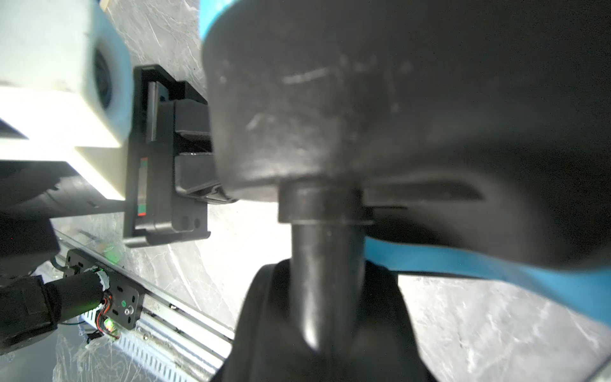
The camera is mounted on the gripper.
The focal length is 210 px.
| pixel column 221, row 240 depth estimate | 325 mm |
| pixel column 102, row 187 depth estimate | 104 mm |
| pixel column 433, row 315 depth estimate | 241 mm |
| pixel column 210, row 173 depth estimate | 118 mm |
| pixel column 439, row 287 depth estimate | 240 mm |
| pixel column 223, row 346 depth estimate | 322 mm |
